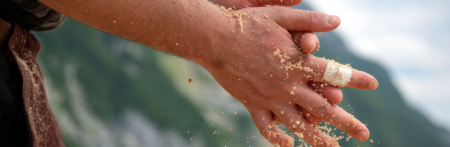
[request] how far the spot at pixel (16,1) from the white tape on finger seen at (337,74)
[reply] 11.6 inches
[request] how far the spot at pixel (149,20) from the spot at pixel (259,102)
[reply] 4.8 inches
[request] How far back from the lens is the white tape on finger?
[reply] 9.6 inches
[request] Judging by depth only, is the spot at pixel (149,20) nearer to the viewer than the spot at pixel (259,102)?
[reply] Yep
